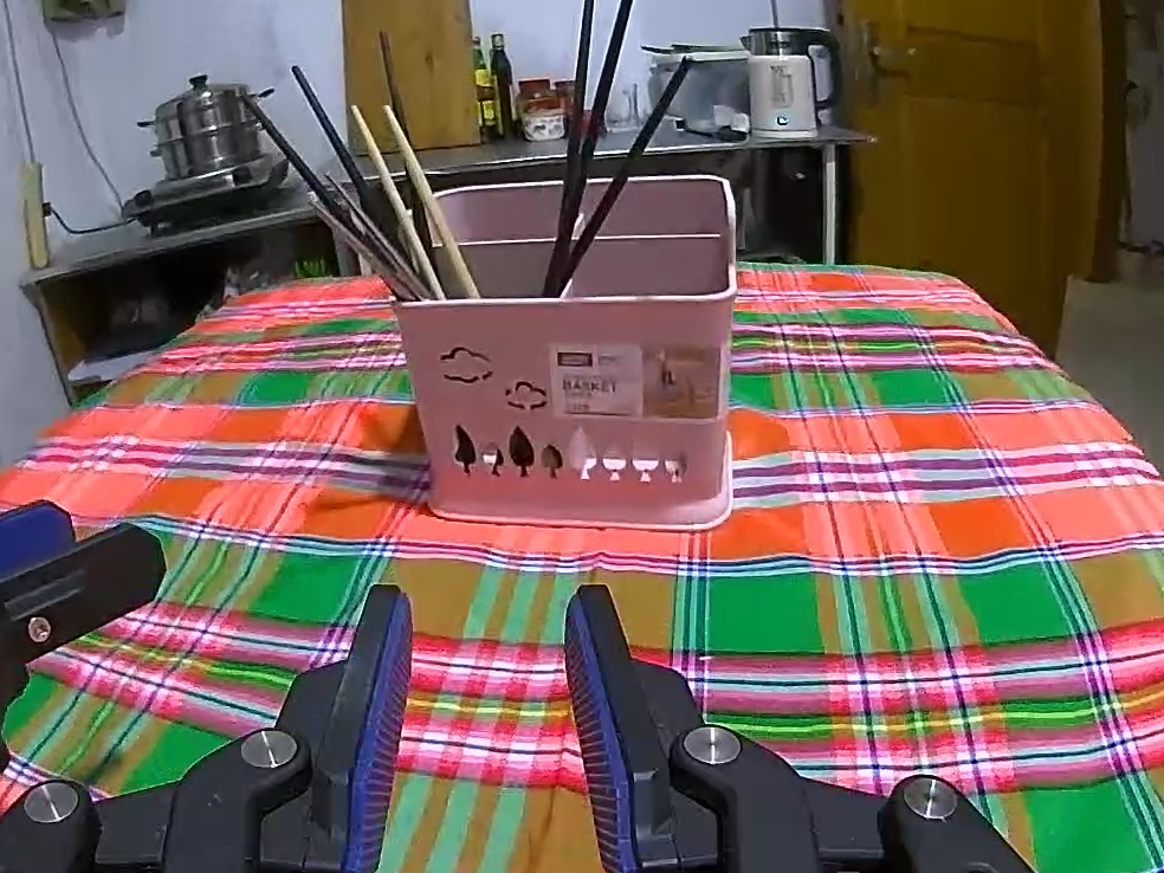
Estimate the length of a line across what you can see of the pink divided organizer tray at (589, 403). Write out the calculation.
Actual size ≈ 13.9 cm
Edge pixels: (405, 352), (729, 352)
Apparent size = 729 − 405 = 324 px
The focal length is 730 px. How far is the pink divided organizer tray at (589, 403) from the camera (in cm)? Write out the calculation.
Distance from the camera = focal length × actual size ÷ apparent size = 730 × 13.9 ÷ 324 = 31.3 cm
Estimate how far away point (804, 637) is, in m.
0.248
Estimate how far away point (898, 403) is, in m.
0.374
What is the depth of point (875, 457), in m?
0.337
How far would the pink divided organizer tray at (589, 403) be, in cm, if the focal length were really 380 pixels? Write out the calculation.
Distance from the camera = focal length × actual size ÷ apparent size = 380 × 13.9 ÷ 324 = 16.3 cm
